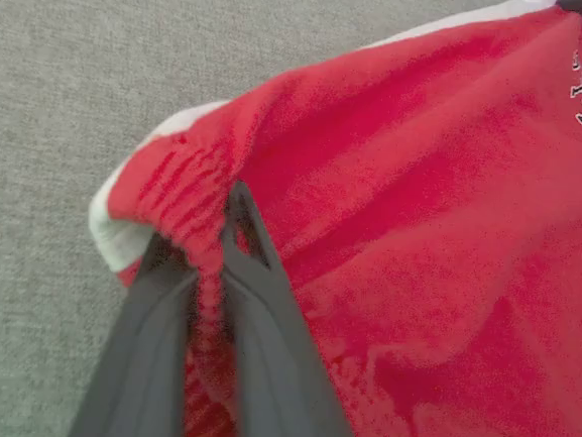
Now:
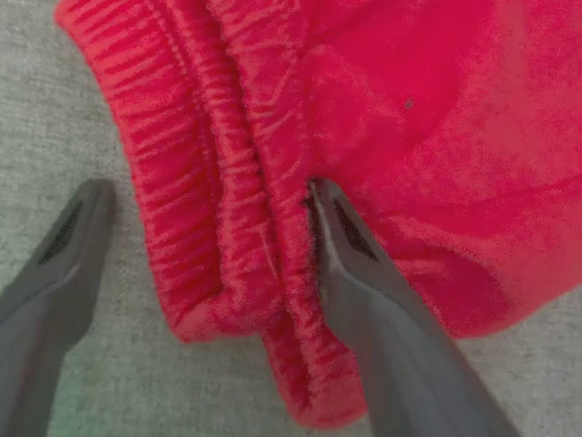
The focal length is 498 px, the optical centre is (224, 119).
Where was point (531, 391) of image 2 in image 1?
out of view
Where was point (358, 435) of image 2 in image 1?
out of view
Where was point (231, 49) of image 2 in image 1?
hidden
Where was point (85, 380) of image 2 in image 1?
out of view
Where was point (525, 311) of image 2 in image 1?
out of view
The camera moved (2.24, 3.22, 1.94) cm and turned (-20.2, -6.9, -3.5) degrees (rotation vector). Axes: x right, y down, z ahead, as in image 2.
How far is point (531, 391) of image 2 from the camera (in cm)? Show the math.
Same point in image 1: out of view, so can't triangulate
Depth by eye ≈ 11.4 cm
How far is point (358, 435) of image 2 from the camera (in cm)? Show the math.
Same point in image 1: out of view, so can't triangulate
Depth by eye ≈ 10.2 cm
